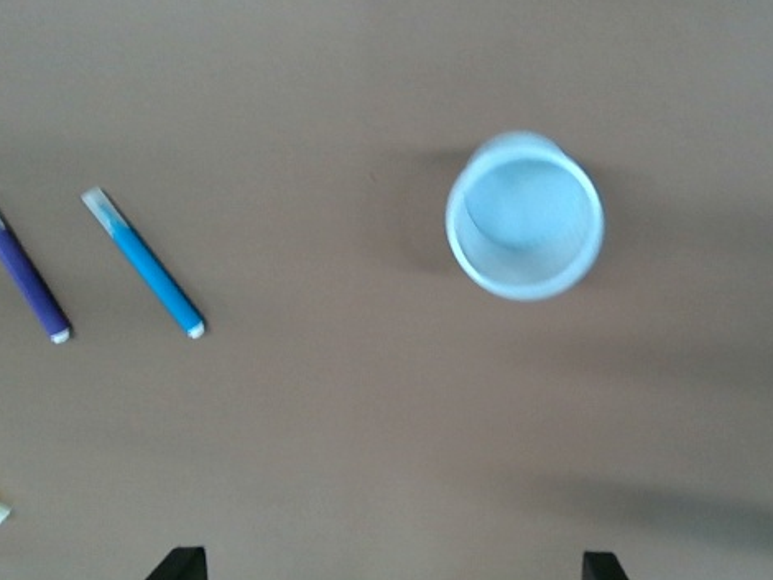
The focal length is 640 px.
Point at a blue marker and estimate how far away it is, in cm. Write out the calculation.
Pixel: (124, 237)
Edges: (89, 191), (202, 334)
Span in the image = sqrt((202 - 89)**2 + (334 - 191)**2) = 182 px
Real span ~ 13.6 cm
Depth = focal length * real span / span in the image = 640 * 13.6 / 182 = 47.8 cm
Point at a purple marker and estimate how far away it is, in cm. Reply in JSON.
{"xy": [4, 242], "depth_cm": 49.4}
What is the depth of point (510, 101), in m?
0.435
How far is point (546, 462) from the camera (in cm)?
55.2
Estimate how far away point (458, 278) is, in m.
0.490
